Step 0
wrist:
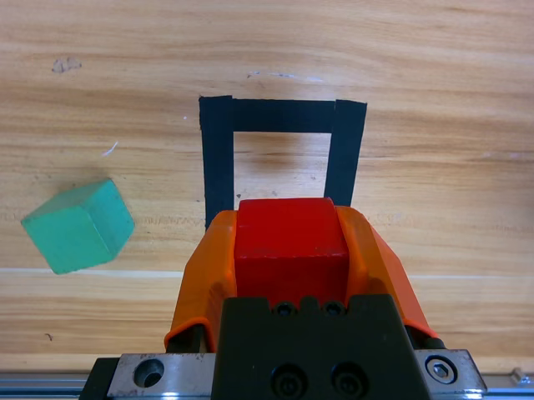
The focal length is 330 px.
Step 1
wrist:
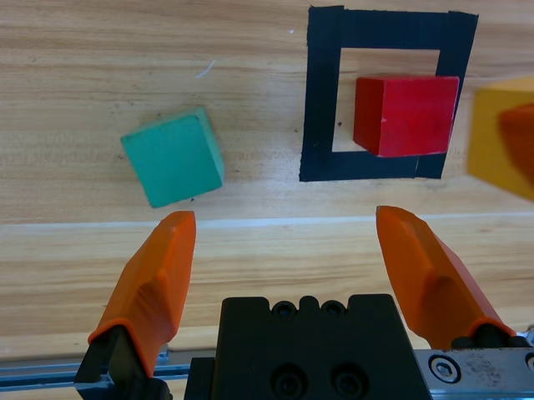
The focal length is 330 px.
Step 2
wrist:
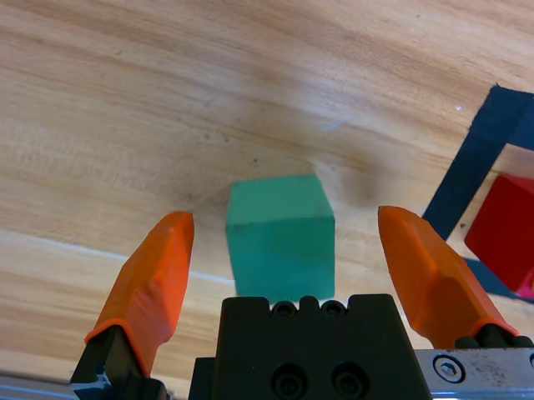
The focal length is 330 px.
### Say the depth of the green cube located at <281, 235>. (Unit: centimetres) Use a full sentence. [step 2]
Measured from the camera, the green cube located at <281, 235> is 11.8 centimetres away.

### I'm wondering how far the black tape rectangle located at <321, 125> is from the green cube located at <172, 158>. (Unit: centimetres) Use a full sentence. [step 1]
The vector from the green cube located at <172, 158> to the black tape rectangle located at <321, 125> has a length of 9.6 centimetres.

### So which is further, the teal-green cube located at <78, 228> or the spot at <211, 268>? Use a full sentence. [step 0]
Comparing the spot at <211, 268> and the teal-green cube located at <78, 228>, the more distant object is the teal-green cube located at <78, 228>.

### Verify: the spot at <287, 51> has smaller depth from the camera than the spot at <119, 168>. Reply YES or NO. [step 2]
YES.

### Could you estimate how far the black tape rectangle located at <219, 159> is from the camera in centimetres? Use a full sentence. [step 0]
The camera is separated from the black tape rectangle located at <219, 159> by 21.4 centimetres.

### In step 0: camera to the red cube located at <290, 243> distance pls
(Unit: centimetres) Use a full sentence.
The camera depth at the red cube located at <290, 243> is 11.4 centimetres.

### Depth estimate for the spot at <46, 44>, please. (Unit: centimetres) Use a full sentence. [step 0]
From where the picture was taken, the spot at <46, 44> is about 18.4 centimetres away.

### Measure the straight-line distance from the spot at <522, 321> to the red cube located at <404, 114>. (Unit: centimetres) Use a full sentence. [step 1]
From the spot at <522, 321> to the red cube located at <404, 114> it is 25.5 centimetres.

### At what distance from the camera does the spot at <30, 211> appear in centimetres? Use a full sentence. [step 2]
The camera sees the spot at <30, 211> at a depth of 16.0 centimetres.

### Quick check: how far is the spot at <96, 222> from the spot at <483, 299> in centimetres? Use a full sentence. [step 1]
The segment joining the spot at <96, 222> and the spot at <483, 299> has a length of 21.4 centimetres.

